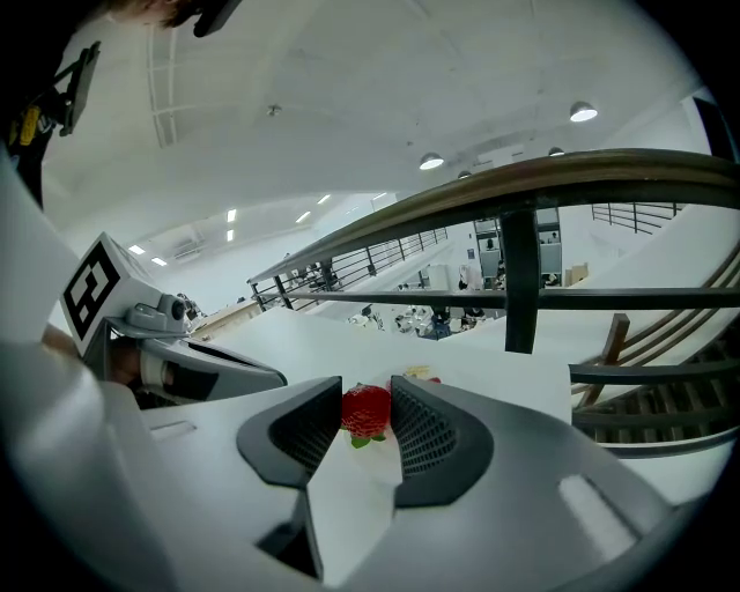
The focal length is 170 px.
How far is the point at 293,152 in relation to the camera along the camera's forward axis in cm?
248.5

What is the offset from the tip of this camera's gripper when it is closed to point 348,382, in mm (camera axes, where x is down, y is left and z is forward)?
(92, 23, 164)

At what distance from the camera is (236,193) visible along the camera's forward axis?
2305mm

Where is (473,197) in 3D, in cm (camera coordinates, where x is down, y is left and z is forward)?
(-16.2, -17.7, 24.4)

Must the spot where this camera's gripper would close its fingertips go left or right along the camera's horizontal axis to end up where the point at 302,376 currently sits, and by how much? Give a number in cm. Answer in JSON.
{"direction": "left", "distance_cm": 12.1}

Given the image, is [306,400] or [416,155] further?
[416,155]

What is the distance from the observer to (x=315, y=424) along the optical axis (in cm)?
7.3

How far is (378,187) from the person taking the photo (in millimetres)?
3989

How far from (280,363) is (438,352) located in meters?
0.354

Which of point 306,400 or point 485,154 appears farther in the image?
point 485,154

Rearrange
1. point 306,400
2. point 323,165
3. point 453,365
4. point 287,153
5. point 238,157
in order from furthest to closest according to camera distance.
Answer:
point 323,165, point 287,153, point 238,157, point 453,365, point 306,400

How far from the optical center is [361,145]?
310.0cm

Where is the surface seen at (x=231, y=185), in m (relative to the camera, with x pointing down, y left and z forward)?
(-1.791, 2.224, 2.190)

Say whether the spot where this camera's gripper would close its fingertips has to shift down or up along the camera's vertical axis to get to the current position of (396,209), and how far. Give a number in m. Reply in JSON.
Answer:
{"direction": "up", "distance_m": 0.236}

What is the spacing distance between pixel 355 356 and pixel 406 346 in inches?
4.03

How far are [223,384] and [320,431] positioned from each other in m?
0.076

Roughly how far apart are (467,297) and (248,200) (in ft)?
11.531

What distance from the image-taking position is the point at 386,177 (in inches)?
154.43

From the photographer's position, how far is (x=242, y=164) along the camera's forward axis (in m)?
2.116

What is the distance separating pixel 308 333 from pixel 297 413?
477mm

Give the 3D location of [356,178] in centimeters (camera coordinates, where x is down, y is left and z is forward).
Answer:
(-257.2, 22.6, 349.1)

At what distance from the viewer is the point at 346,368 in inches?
12.16

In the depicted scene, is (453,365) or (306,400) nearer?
(306,400)

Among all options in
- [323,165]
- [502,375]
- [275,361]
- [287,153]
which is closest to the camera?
[502,375]

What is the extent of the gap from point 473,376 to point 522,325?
0.585 ft

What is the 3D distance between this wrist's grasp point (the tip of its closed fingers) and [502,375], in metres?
0.194

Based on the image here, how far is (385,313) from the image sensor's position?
4.547m
